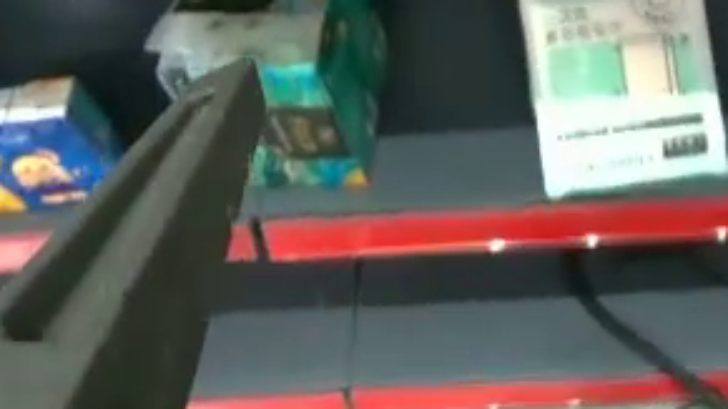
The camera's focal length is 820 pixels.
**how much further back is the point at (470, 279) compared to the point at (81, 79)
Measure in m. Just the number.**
0.166

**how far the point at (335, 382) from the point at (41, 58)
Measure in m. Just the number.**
0.507

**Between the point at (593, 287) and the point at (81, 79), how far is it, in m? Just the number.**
0.662

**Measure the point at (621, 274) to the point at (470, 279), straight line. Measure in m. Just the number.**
0.202

